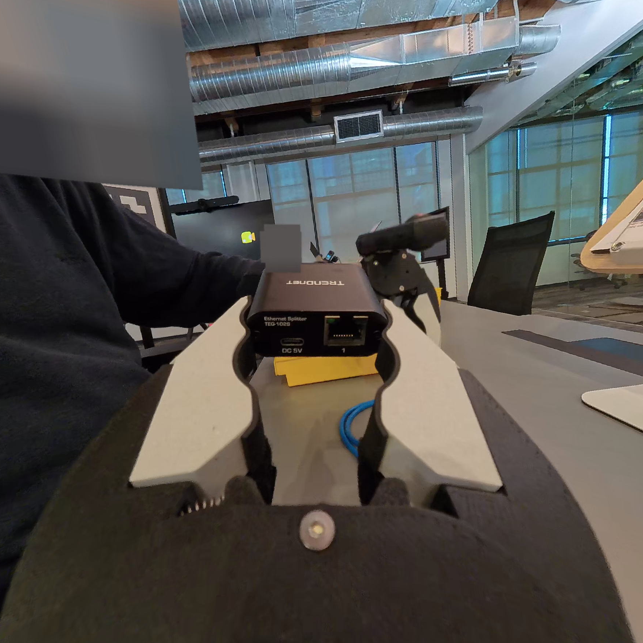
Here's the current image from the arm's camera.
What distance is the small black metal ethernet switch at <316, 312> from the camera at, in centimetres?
About 10.7cm

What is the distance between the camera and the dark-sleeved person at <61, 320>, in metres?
About 0.277m

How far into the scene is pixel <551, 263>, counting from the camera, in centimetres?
About 505.6cm

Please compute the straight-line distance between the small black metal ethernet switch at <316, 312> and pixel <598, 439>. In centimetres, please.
About 34.6cm

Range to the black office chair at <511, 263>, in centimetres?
About 136.1cm

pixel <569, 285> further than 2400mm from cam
Yep

